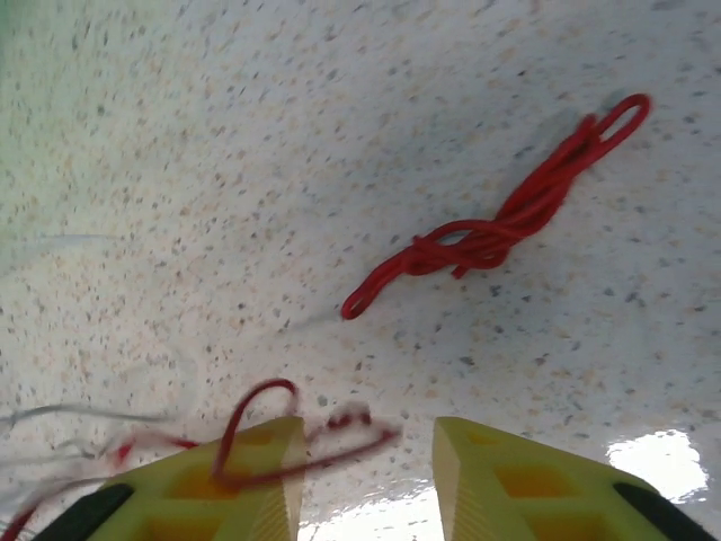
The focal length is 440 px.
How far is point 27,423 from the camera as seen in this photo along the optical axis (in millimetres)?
189

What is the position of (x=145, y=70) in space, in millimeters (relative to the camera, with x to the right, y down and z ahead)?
(-83, -79, 168)

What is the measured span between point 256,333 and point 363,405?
4.5 centimetres

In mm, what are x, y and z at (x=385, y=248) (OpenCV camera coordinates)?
(8, -8, 141)

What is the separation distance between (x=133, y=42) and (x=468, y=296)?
0.521ft

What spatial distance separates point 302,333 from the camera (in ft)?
0.49

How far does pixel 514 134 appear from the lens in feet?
0.42

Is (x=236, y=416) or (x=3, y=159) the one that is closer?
(x=236, y=416)

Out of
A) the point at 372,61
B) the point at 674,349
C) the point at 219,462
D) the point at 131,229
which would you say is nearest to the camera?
the point at 219,462

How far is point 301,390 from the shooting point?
0.15m

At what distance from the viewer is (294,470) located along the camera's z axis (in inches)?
3.37

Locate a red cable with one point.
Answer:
[496,237]

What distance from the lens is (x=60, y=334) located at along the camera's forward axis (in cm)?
18.3

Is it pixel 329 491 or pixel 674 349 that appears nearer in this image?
pixel 674 349

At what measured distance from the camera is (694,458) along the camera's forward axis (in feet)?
0.38

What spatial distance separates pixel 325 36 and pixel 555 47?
0.238 feet

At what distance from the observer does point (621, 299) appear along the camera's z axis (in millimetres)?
121

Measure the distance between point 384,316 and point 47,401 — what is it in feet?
0.50
